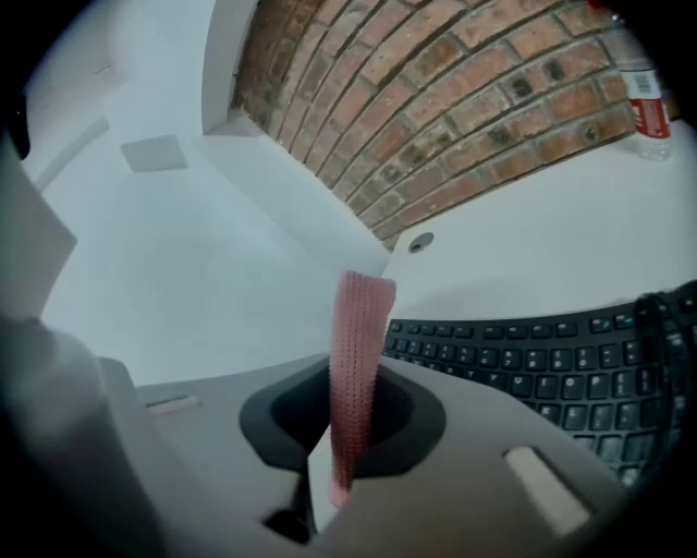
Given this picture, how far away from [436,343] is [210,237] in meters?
0.61

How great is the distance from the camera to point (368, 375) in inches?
3.11

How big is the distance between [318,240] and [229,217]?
0.31 m

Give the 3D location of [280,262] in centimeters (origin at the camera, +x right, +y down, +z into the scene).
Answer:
(-21.2, -4.2, 49.3)

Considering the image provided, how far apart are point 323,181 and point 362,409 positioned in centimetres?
54.0

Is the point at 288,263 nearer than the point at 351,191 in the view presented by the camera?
No

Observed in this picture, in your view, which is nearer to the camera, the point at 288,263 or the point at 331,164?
the point at 331,164

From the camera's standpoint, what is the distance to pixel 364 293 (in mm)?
81

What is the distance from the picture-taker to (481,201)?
0.882 feet

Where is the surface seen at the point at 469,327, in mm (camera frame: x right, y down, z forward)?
(114, 49, 131)

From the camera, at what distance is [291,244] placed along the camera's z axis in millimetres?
450

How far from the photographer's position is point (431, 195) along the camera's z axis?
1.130ft

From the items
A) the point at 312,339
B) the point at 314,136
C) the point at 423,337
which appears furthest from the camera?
the point at 312,339

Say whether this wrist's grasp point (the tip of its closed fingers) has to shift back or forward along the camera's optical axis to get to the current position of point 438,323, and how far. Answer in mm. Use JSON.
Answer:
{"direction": "forward", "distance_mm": 56}

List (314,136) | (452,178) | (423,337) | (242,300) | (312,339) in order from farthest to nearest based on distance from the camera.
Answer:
(312,339)
(242,300)
(314,136)
(452,178)
(423,337)

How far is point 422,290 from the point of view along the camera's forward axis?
0.26 meters

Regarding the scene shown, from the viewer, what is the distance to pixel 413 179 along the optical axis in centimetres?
33.8

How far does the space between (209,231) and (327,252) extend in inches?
14.95

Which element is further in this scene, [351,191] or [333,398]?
[351,191]

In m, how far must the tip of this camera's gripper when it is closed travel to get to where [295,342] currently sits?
0.45

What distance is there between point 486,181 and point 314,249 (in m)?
0.44

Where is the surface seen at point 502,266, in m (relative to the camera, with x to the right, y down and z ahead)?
(0.197, -0.012, 0.165)

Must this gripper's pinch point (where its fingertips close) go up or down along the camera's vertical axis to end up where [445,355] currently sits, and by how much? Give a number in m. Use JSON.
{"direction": "down", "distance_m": 0.022}

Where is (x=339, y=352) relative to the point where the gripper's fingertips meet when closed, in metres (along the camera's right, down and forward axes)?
(0.002, -0.014, -0.028)

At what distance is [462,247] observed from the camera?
24.5cm

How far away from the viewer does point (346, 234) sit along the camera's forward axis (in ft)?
1.67

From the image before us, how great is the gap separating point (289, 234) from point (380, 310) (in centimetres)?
40.4
